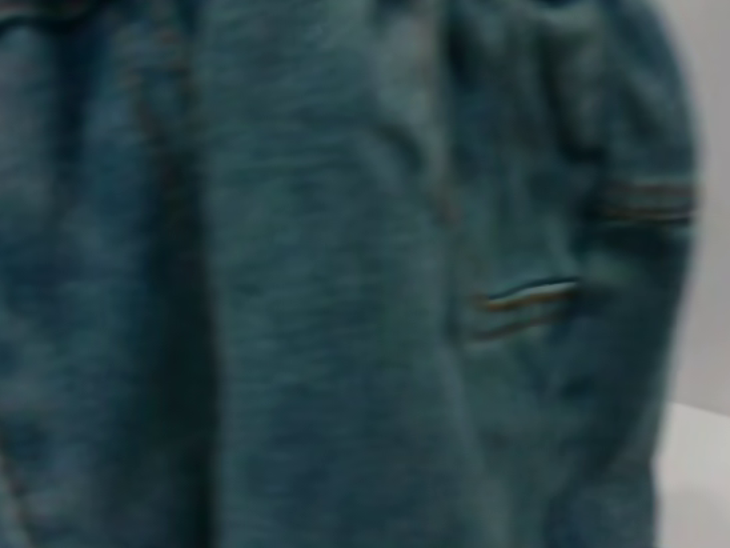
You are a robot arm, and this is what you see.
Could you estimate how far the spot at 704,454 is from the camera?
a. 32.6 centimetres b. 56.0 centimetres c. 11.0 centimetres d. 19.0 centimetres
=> a. 32.6 centimetres
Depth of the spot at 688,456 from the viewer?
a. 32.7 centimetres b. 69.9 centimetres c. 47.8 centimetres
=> a. 32.7 centimetres
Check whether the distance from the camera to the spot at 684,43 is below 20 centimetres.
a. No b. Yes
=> a. No
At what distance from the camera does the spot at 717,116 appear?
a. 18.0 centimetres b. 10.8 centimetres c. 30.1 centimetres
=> c. 30.1 centimetres
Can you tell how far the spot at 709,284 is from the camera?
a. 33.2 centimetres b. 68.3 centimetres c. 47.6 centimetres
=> a. 33.2 centimetres
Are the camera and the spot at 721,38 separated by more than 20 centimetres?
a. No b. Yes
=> b. Yes
